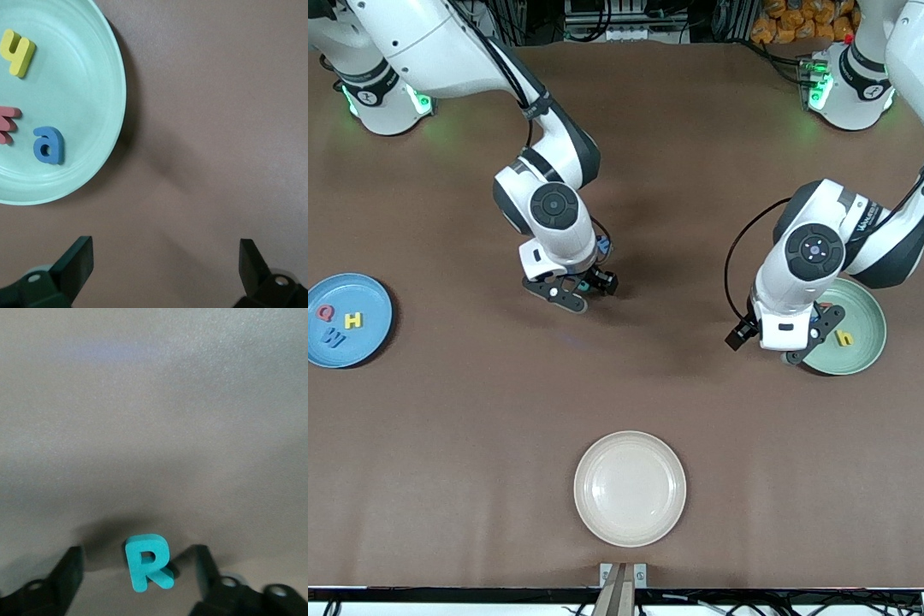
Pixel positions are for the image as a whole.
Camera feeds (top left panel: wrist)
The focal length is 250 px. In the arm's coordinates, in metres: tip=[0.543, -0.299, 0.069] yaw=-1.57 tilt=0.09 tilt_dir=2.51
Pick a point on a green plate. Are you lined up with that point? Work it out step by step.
Green plate: at (113, 83)
Where the gripper would land: (175, 209)
Offset right in the image: about -0.050 m
Offset up in the image: about 0.117 m
Image right, in the arm's axes = (cos(yaw), sin(yaw)) = (cos(-1.57), sin(-1.57)) = (0.001, -1.000)
Image up, in the arm's axes = (-sin(yaw), cos(yaw)) = (1.000, 0.001)
Move = offset right * image right + offset up * image up = -0.050 * (0.001, -1.000) + 0.117 * (1.000, 0.001) = (0.117, 0.050) m
New position = tip + move = (0.543, -0.299) + (0.117, 0.050) = (0.660, -0.249) m
Distance to move = sqrt(0.117^2 + 0.050^2) = 0.127 m
Lined up (within 0.02 m)? 0.127 >= 0.02, so no
